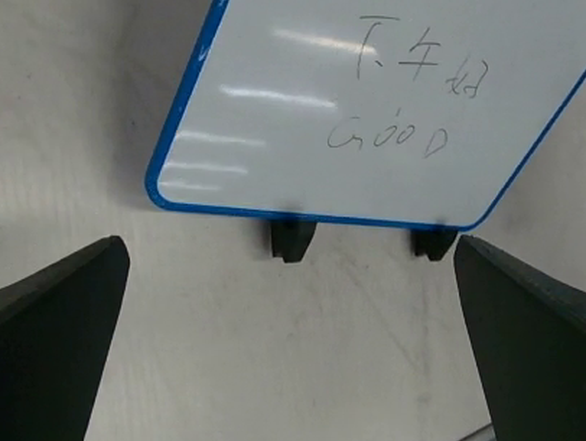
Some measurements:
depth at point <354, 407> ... 42.4 cm
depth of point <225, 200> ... 31.8 cm
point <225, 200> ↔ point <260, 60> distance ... 8.4 cm
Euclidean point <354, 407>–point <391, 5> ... 28.4 cm
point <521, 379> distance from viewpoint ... 11.0 cm
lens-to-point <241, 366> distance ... 36.3 cm
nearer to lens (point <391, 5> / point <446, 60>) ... point <391, 5>
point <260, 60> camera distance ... 27.1 cm
